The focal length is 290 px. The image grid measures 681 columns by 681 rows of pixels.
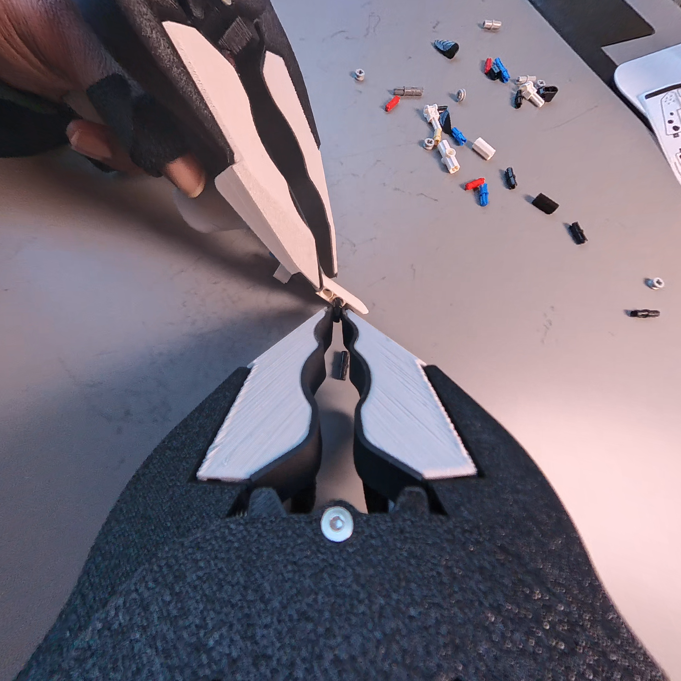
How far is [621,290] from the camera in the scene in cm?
19.6

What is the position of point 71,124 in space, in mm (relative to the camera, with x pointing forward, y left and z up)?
(131, 123, 99)

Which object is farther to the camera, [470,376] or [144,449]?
[470,376]

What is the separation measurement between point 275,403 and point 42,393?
143 mm

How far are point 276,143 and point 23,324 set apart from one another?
0.162 metres

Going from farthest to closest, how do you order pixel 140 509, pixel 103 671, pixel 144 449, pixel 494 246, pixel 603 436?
1. pixel 494 246
2. pixel 603 436
3. pixel 144 449
4. pixel 140 509
5. pixel 103 671

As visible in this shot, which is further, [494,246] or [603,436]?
[494,246]

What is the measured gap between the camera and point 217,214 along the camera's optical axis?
0.441 feet

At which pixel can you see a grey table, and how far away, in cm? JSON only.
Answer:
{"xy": [479, 331], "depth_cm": 17.6}

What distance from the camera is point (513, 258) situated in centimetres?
19.5

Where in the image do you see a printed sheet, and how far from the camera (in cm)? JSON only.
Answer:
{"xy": [663, 106], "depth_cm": 24.4}

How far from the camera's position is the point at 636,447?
0.165 meters

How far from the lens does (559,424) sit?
0.164m

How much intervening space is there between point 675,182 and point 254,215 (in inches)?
13.25

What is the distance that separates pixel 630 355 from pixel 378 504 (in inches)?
7.25

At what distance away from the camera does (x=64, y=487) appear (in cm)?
13.2

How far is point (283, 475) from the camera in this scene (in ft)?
0.219

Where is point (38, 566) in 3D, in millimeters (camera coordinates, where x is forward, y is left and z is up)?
(123, 129, -97)

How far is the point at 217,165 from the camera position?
10.5 centimetres
